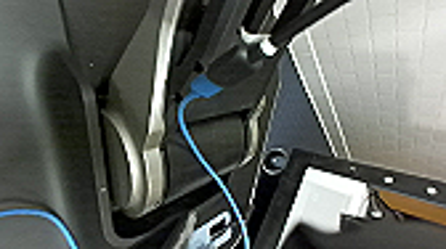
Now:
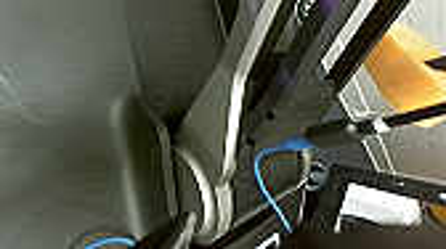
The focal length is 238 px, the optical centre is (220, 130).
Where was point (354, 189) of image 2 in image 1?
[311, 173]
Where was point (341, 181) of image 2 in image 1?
[299, 165]
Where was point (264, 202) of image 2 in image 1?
[205, 175]
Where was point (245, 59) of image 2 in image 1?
[171, 4]
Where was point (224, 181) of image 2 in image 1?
[152, 145]
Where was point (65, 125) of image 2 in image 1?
out of view
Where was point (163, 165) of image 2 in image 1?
[88, 130]
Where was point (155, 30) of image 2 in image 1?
out of view
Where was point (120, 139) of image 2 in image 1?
[38, 99]
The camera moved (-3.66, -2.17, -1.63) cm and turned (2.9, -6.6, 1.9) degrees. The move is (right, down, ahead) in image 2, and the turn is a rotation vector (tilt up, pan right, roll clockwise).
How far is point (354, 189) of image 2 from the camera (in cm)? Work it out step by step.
Same point in image 1: (311, 173)
Lens distortion: small
Corrected for the turn = (311, 173) rotated by (-2.9, 6.6, -1.9) degrees = (347, 185)
Shift in x = 347 − 354 = -7 px, too small to triangulate
Estimated depth ≈ 90.6 cm
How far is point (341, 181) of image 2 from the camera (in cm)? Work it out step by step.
Same point in image 1: (299, 165)
Lens distortion: small
Corrected for the turn = (299, 165) rotated by (-2.9, 6.6, -1.9) degrees = (333, 176)
Shift in x = 333 − 341 = -8 px, too small to triangulate
Estimated depth ≈ 95.0 cm
